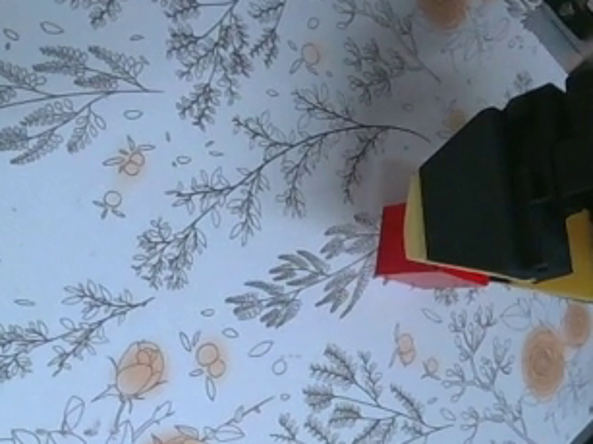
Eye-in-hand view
Operator: Need depth of the point at (377, 22) from the camera.
Robot: 13 inches
Operator: what depth is the point at (563, 249) at
Robot: 10 inches
Operator: What's the camera's distance to the point at (541, 240)?
Robot: 9 inches
Operator: Measure the straight-line distance from the point at (313, 319) to the point at (541, 240).
Robot: 4 inches
Operator: quick q: the point at (313, 319) under 6 inches from the cam? Yes or no?
Robot: no
